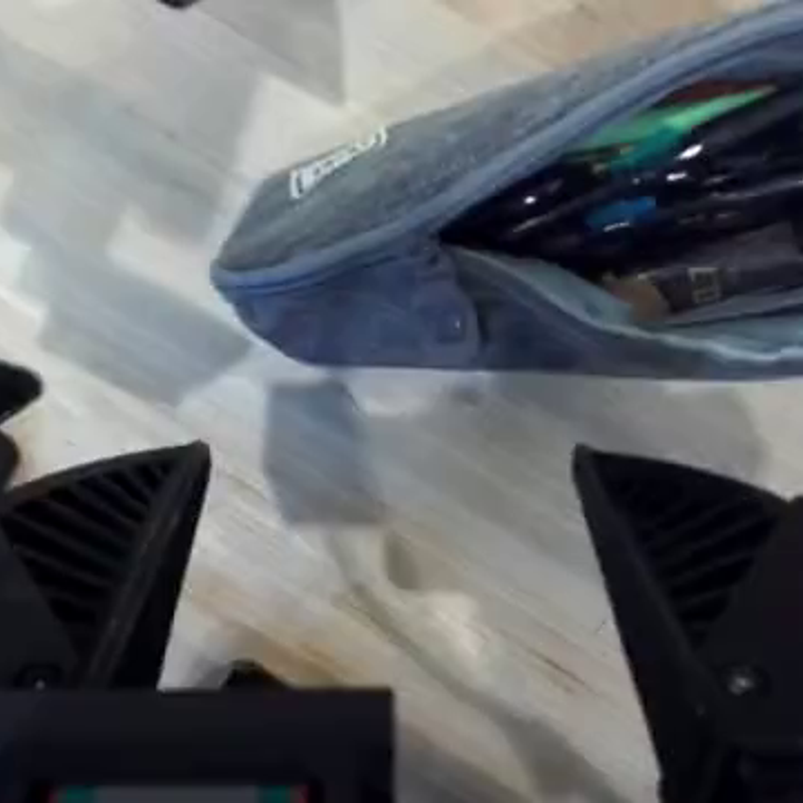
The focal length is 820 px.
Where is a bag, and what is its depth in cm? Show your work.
Location: (594, 213)
Endpoints: (585, 61), (585, 373)
Span in the image = 373 - 61 = 312 px
Actual span ≈ 9.9 cm
Distance from the camera = focal length * actual span / span in the image = 820 * 9.9 / 312 = 26.0 cm
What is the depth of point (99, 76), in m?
0.326
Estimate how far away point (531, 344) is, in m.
0.275
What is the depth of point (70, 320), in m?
0.344
